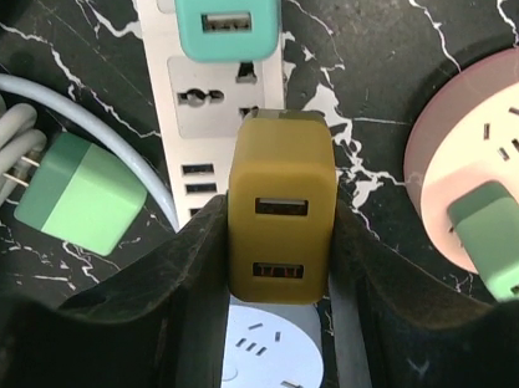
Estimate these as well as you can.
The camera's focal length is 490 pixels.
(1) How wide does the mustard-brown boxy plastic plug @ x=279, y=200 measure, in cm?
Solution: 2.5cm
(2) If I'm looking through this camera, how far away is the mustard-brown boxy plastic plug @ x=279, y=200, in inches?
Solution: 4.5in
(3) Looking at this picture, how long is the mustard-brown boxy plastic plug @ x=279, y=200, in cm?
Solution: 5.1cm
